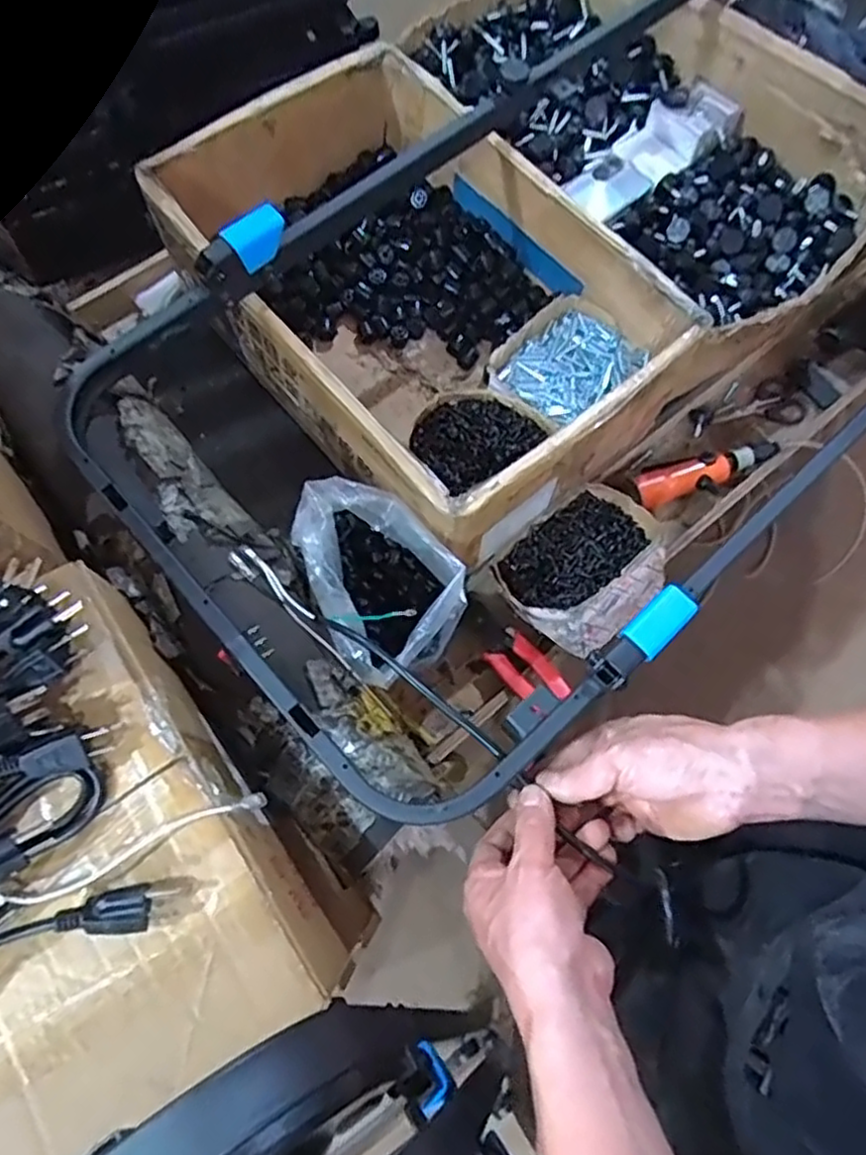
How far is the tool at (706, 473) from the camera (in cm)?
83.4
